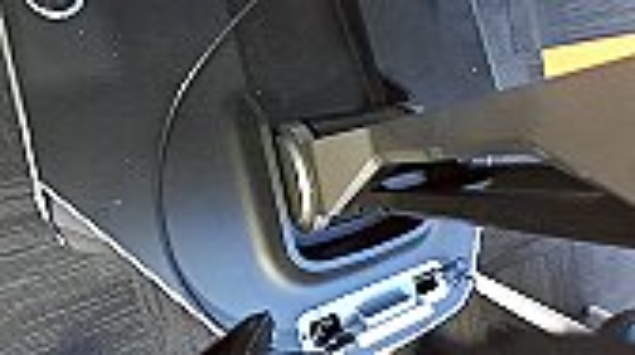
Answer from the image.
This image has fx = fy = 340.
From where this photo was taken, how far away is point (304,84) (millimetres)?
Roughly 478 mm from the viewpoint.
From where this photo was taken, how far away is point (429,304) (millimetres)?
Roughly 441 mm from the viewpoint.
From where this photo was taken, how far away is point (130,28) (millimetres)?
Roughly 376 mm from the viewpoint.
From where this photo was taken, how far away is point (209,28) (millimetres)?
Roughly 410 mm from the viewpoint.
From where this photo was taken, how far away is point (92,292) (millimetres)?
Roughly 632 mm from the viewpoint.
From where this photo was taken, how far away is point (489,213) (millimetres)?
Roughly 193 mm from the viewpoint.
